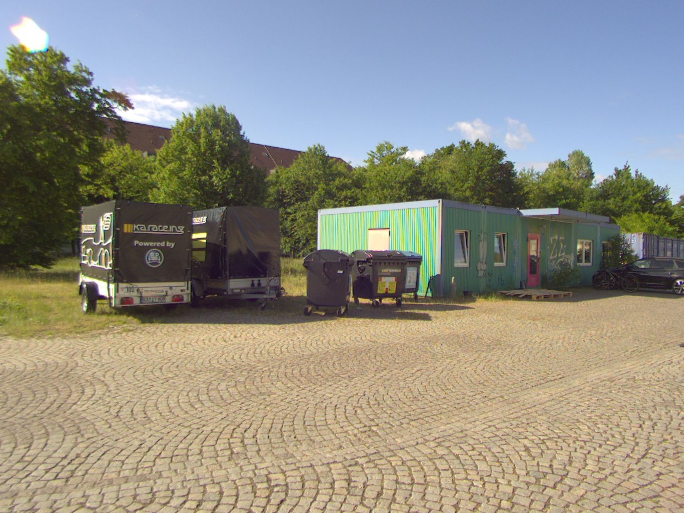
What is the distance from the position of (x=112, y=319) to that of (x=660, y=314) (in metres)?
12.7

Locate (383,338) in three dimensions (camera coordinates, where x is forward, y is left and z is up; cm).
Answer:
(818, -69, -131)

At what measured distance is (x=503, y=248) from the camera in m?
18.1

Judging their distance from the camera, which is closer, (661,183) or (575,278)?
(575,278)

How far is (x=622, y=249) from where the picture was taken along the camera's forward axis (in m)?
24.1

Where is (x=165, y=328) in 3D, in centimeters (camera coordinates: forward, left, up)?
(881, 317, -125)

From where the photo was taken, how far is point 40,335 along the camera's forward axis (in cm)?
816

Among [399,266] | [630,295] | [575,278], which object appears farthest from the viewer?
[575,278]

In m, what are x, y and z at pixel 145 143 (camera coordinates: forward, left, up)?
(69.06, 27.83, 15.37)

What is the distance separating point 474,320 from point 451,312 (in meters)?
1.31

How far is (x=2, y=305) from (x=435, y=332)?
866 centimetres

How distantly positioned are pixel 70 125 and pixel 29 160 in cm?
719

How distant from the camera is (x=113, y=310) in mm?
11083

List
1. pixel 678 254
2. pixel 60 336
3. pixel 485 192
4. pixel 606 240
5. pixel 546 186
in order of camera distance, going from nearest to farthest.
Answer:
pixel 60 336, pixel 606 240, pixel 678 254, pixel 485 192, pixel 546 186

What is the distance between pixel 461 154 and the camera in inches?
2164

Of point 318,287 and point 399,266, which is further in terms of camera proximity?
point 399,266

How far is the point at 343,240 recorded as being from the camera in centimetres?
1847

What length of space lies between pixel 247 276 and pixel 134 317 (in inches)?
110

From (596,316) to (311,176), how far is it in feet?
171

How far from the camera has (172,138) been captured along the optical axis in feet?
125

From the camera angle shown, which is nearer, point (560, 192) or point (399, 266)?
point (399, 266)

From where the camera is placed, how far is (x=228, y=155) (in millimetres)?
38516

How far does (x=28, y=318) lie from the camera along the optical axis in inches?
368
